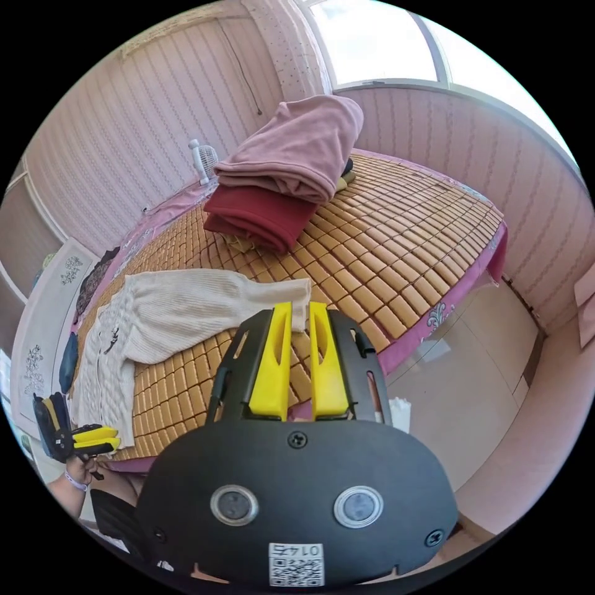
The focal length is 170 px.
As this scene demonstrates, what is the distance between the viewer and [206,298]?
0.300 meters

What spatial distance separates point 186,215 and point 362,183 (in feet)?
2.459

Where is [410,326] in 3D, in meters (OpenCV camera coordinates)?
(0.145, 0.031, 0.195)

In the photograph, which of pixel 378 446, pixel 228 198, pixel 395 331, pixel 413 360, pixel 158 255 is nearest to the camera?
pixel 378 446

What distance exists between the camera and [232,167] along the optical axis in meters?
0.280

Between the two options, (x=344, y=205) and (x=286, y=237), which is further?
(x=344, y=205)

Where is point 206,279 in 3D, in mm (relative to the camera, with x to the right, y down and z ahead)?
(-186, -46, 327)

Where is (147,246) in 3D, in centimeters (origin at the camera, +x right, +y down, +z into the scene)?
(-74.4, -27.6, 64.4)

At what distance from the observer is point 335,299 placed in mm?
242

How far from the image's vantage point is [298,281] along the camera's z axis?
0.261 metres

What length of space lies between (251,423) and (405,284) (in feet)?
0.830

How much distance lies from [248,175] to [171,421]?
18.04 inches

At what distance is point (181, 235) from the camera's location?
535 mm

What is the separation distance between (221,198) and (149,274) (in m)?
0.345

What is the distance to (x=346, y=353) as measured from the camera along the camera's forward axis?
0.078 m

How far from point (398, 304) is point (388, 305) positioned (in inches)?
0.56

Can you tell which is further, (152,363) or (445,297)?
(152,363)

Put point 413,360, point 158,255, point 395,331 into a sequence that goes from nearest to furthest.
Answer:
point 395,331
point 158,255
point 413,360

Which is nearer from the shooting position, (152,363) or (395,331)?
(395,331)

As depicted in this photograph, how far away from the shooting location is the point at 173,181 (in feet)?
4.145

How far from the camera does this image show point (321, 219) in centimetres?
34.7

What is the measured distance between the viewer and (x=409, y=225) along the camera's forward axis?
0.920 feet

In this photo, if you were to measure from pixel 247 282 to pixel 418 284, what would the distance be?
271 mm
